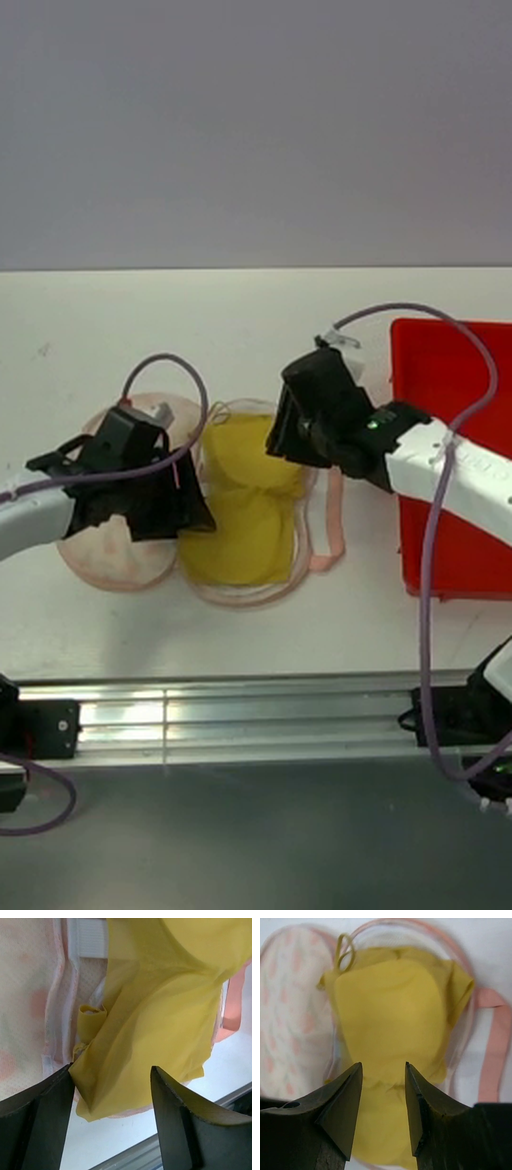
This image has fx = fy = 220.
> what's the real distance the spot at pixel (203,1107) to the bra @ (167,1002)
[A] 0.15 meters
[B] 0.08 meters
[B] 0.08 meters
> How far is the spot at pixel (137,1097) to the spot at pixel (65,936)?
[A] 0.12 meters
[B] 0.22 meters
[A] 0.12 meters
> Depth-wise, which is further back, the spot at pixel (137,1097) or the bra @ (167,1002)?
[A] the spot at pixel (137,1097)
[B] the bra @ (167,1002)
[A] the spot at pixel (137,1097)
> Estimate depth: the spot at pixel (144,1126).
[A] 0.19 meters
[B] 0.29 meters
[B] 0.29 meters
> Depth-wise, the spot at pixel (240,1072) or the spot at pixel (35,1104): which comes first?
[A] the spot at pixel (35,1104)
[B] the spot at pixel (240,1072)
[A] the spot at pixel (35,1104)
